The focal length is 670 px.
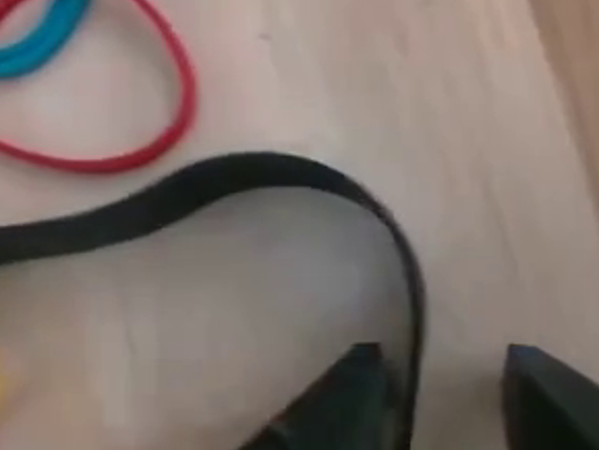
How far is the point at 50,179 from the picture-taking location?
120 mm

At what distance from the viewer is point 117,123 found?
0.119 m

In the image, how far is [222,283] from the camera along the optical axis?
0.368 ft

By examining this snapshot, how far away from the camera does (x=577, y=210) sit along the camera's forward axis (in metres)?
0.102

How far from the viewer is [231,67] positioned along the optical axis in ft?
0.381

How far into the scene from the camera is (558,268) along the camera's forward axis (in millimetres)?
101

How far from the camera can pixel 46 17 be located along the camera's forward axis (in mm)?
123

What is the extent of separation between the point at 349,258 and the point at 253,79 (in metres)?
0.034

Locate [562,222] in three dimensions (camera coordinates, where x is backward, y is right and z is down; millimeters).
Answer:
(-102, 42, 0)

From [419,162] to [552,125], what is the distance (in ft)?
0.072

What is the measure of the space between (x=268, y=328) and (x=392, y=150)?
3.5cm

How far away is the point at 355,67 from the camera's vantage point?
0.367 ft

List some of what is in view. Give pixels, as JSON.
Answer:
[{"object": "big black band", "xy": [146, 225]}]

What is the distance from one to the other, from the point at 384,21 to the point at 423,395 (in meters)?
0.061

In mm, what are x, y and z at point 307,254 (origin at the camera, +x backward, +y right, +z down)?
(-110, 2, 5)
